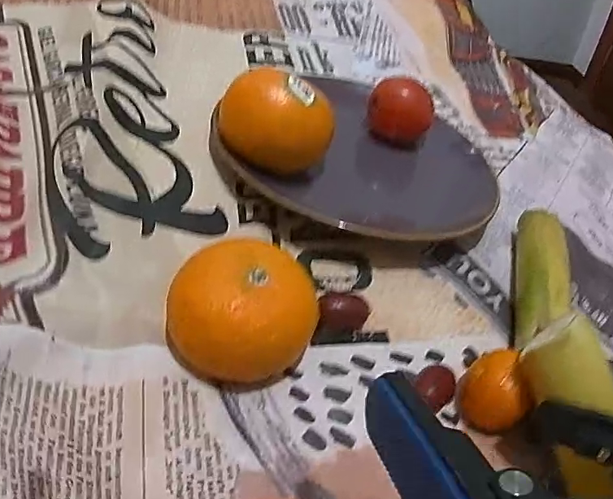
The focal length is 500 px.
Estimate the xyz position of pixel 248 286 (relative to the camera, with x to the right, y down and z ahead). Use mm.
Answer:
(-22, 14, 193)

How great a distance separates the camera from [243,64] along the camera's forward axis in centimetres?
40.1

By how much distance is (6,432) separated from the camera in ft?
0.51

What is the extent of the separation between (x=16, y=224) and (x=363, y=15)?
0.42 meters

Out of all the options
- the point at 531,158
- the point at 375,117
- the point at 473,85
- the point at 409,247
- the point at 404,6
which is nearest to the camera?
the point at 409,247

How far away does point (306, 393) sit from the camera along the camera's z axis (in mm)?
211

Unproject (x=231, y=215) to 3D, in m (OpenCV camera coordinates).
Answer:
(-0.041, -0.019, 0.271)

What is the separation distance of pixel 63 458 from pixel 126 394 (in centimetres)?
4.0

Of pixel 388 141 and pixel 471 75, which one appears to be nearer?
pixel 388 141

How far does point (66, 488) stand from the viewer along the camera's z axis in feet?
0.50

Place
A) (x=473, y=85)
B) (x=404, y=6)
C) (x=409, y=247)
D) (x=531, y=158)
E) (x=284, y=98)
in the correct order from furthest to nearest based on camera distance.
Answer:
1. (x=404, y=6)
2. (x=473, y=85)
3. (x=531, y=158)
4. (x=409, y=247)
5. (x=284, y=98)

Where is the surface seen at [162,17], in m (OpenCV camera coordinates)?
(-0.123, -0.212, 0.407)

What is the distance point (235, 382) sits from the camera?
0.680 feet

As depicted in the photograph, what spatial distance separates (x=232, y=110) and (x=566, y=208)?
26.6 centimetres

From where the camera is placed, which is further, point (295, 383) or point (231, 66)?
point (231, 66)

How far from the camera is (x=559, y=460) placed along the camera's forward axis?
178 mm

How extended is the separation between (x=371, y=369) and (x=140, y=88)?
0.24 metres

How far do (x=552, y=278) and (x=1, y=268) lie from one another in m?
0.29

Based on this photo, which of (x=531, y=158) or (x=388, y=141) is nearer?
(x=388, y=141)

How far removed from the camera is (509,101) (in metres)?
0.45

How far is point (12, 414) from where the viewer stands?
162mm

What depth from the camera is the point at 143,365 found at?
20.2 centimetres

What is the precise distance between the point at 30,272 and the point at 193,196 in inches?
3.87
